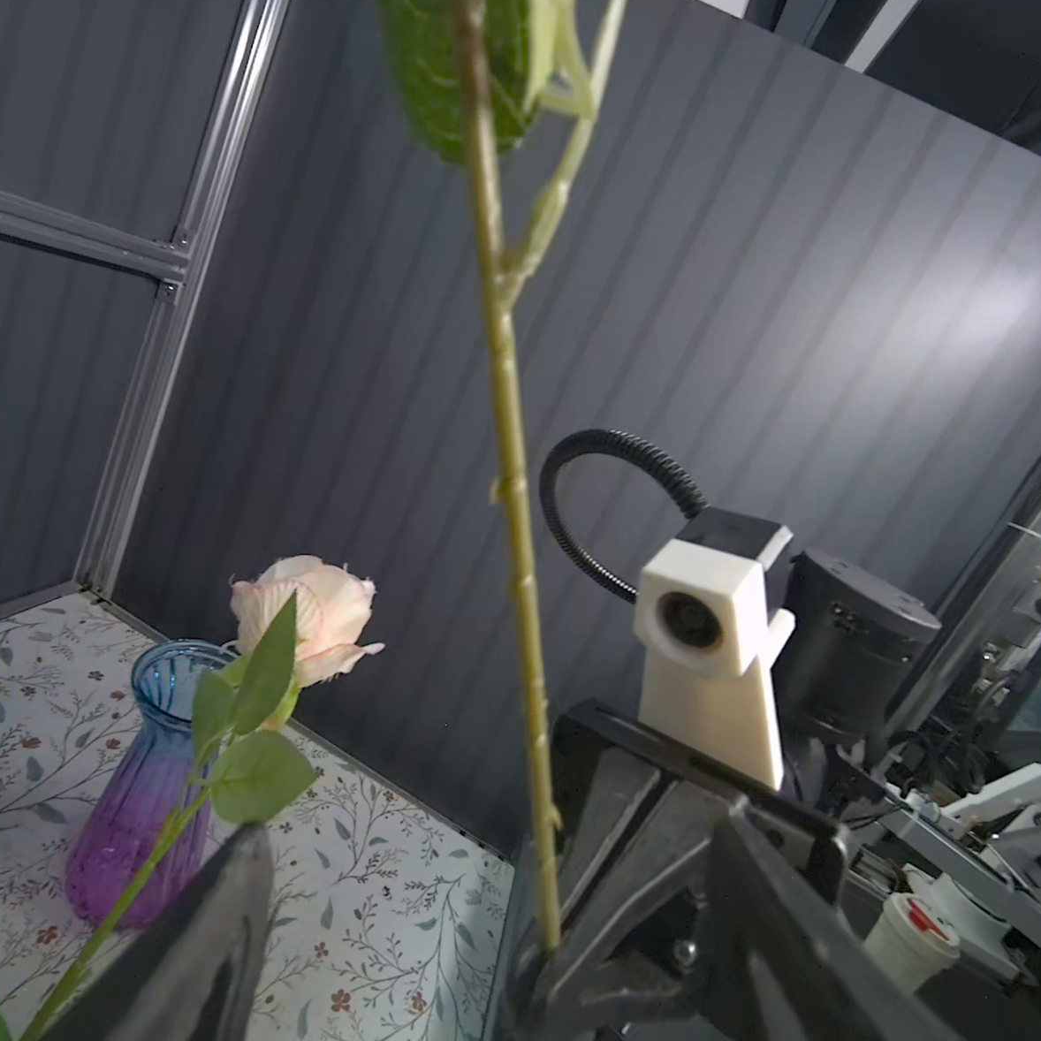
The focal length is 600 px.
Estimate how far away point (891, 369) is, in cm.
64.3
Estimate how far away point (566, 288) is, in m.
0.696
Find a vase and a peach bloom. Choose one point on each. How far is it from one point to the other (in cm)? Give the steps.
Vase: pixel (148, 785), depth: about 47.7 cm
Peach bloom: pixel (331, 615), depth: about 29.9 cm
Gap in the image plane: about 24.9 cm
Depth gap = 47.7 - 29.9 = 17.8 cm
Total distance = sqrt(gap in the image plane^2 + depth gap^2) = sqrt(24.9^2 + 17.8^2) = 30.6 cm
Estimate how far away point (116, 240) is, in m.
0.662
